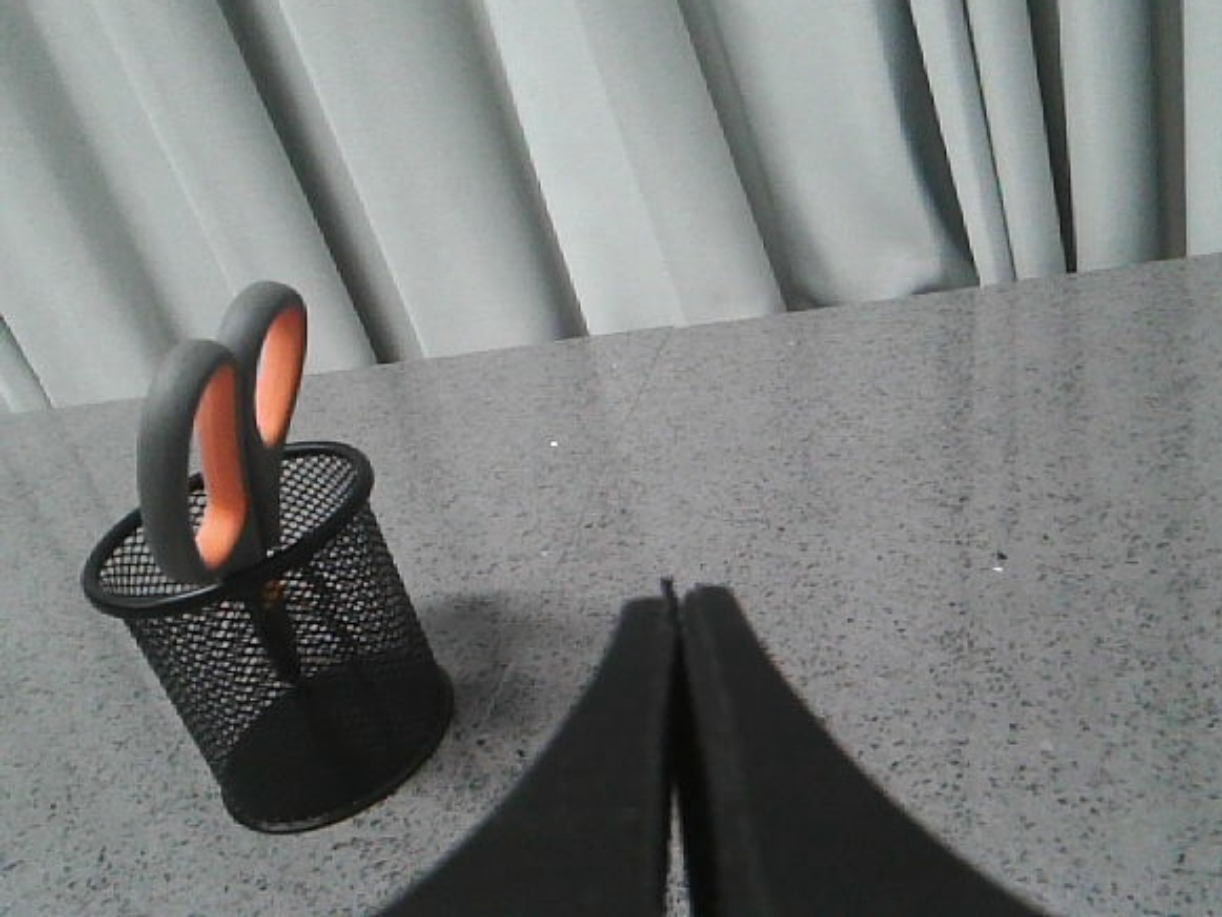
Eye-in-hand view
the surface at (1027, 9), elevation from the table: 140 millimeters
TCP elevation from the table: 161 millimeters
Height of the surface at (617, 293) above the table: 22 millimeters
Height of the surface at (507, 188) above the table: 96 millimeters
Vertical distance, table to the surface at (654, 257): 44 millimeters
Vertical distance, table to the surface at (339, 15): 216 millimeters
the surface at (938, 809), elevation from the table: 0 millimeters
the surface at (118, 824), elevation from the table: 0 millimeters
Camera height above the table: 239 millimeters
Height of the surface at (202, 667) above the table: 70 millimeters
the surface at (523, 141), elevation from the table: 120 millimeters
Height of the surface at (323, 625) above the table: 67 millimeters
